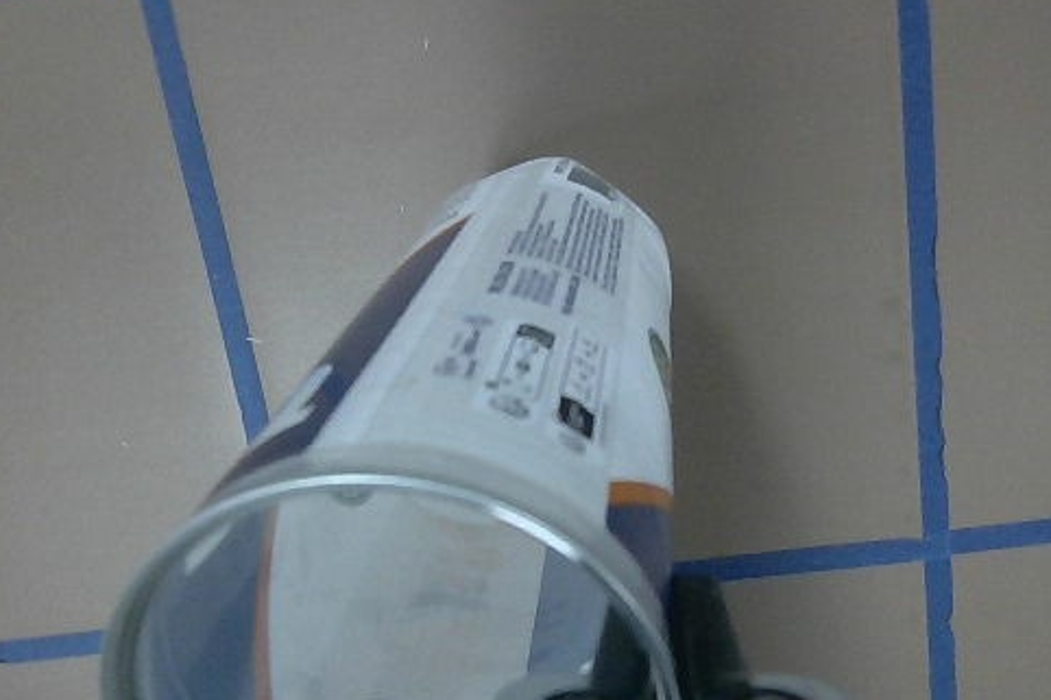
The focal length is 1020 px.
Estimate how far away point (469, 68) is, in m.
0.332
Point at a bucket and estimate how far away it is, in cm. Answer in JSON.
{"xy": [435, 539], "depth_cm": 21.5}
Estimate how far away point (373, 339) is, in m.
0.180
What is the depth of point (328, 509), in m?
0.199
